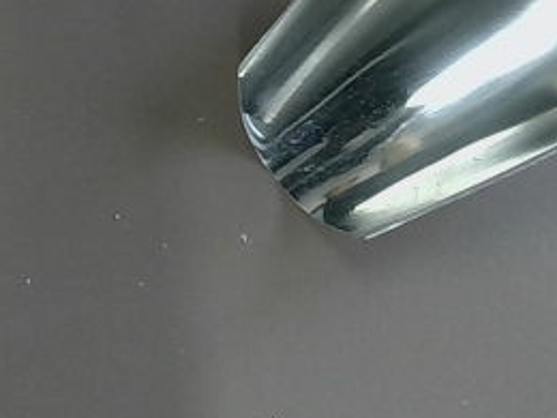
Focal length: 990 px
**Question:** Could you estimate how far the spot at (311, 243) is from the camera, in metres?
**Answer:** Around 0.335 metres.

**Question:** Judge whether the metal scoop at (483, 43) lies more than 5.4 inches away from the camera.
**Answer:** yes

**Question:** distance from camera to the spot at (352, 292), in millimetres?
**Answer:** About 335 millimetres.

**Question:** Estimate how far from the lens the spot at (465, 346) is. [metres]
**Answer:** Roughly 0.334 metres from the viewpoint.

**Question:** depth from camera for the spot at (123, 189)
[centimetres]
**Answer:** 33.6 centimetres or so.

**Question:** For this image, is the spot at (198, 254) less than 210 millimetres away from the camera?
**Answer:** no

